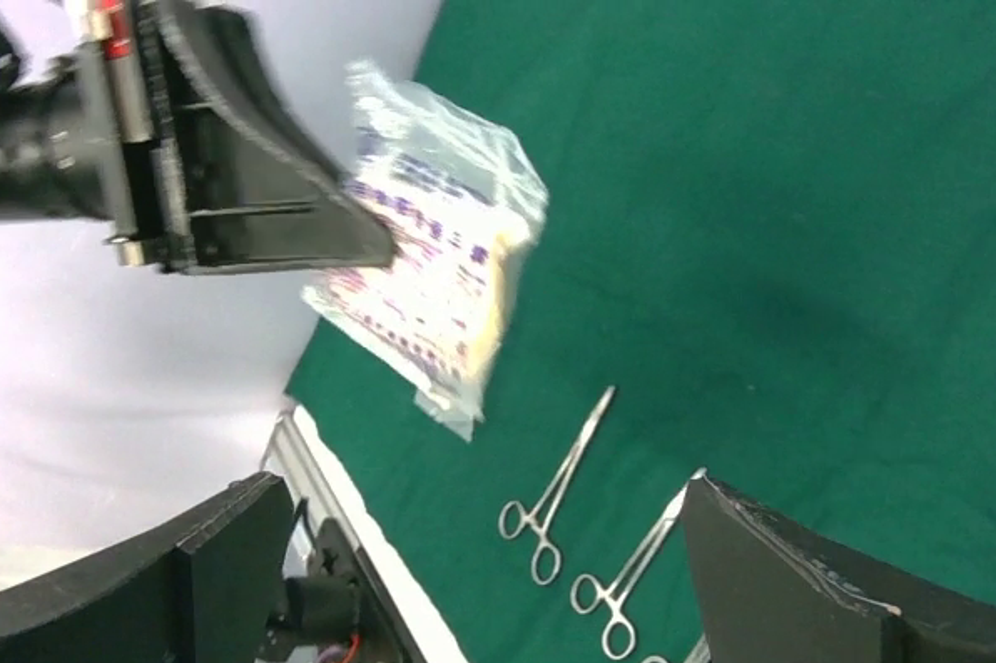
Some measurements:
The gap between the jaw tips and the cloth located at 869,266 is about 27.7 centimeters.
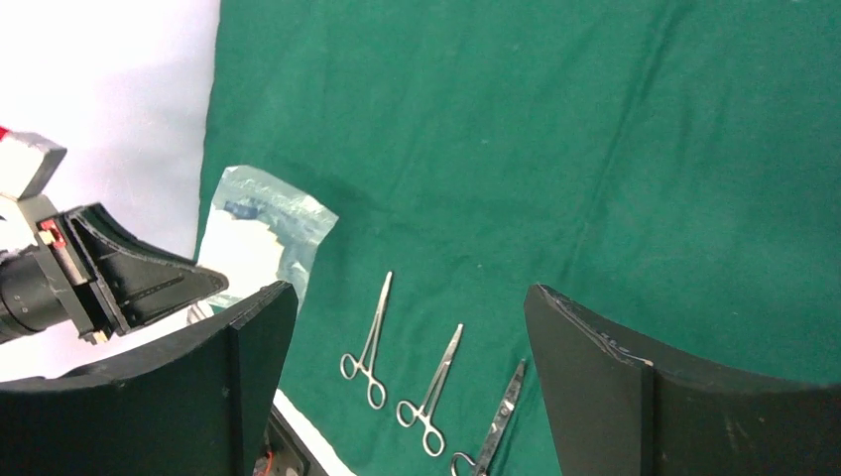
The gap between the jaw tips and the cloth located at 579,146 is about 17.4 centimeters.
